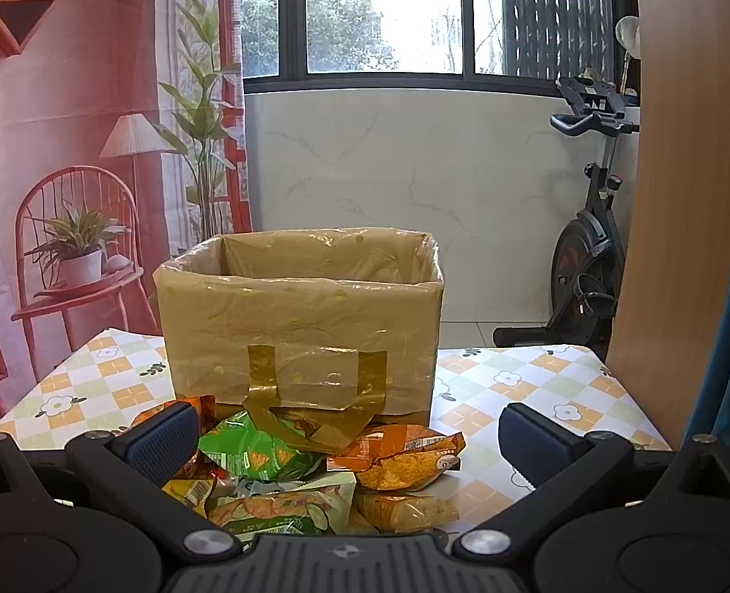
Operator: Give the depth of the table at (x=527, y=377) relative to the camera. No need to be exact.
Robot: around 70 cm
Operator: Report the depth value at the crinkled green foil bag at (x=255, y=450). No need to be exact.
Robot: around 40 cm
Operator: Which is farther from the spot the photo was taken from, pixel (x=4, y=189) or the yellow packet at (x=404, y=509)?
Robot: pixel (x=4, y=189)
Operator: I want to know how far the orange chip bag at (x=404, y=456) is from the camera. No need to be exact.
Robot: around 40 cm
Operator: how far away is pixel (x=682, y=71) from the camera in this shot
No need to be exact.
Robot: around 50 cm
